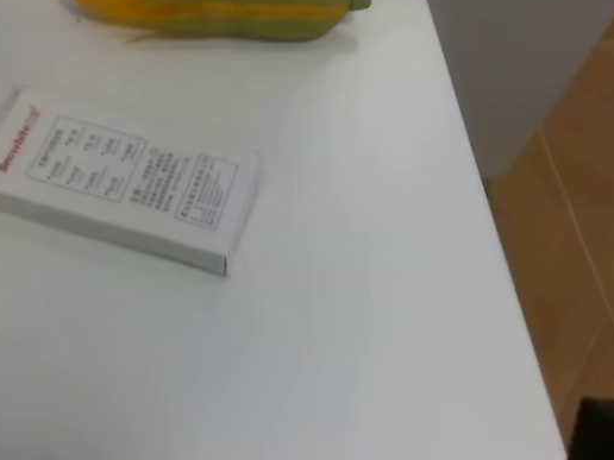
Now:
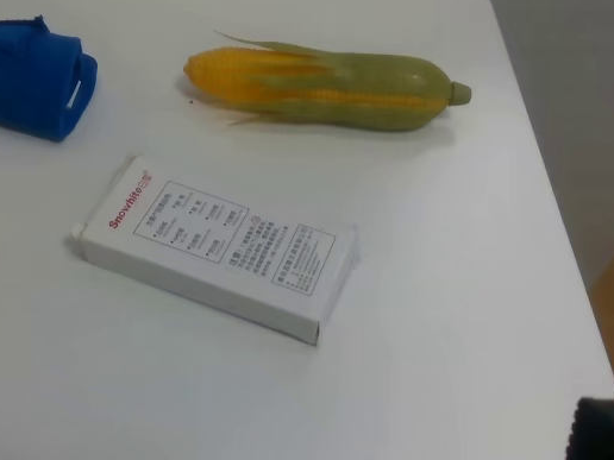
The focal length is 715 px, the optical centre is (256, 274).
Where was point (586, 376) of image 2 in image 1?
[483, 284]
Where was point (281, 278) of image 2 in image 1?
[184, 213]
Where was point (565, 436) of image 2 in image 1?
[463, 344]
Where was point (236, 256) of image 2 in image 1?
[136, 193]
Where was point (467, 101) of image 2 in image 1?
[367, 5]
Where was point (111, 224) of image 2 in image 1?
[0, 167]
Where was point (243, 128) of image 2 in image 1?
[137, 47]
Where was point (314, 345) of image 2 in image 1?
[224, 275]
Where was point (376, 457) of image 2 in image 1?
[287, 381]
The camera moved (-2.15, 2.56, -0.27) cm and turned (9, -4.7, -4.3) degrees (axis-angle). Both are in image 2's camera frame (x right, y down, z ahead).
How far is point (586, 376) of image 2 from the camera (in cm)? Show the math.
In image 1: (483, 284)
Lens distortion: small
Without the rotation = (483, 284) rotated by (-9, 4.7, 4.3) degrees = (548, 420)
Shift in y = 420 − 376 = 44 px
Pixels from centre = 420 − 274 = 146 px
Depth = (focal length × move down − pixels from centre × move ahead) / shift = (715 × 2.56 − 146 × (-0.27)) / 44 = (1830.4 − (-39.42)) / 44 = 1869.82 / 44 = 42.5 cm
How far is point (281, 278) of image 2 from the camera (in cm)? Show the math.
In image 1: (184, 213)
Lens distortion: small
Without the rotation = (184, 213) rotated by (-9, 4.7, 4.3) degrees = (244, 323)
Shift in y = 323 − 278 = 45 px
Pixels from centre = 323 − 274 = 49 px
Depth = (focal length × move down − pixels from centre × move ahead) / shift = (715 × 2.56 − 49 × (-0.27)) / 45 = (1830.4 − (-13.23)) / 45 = 1843.63 / 45 = 41.0 cm
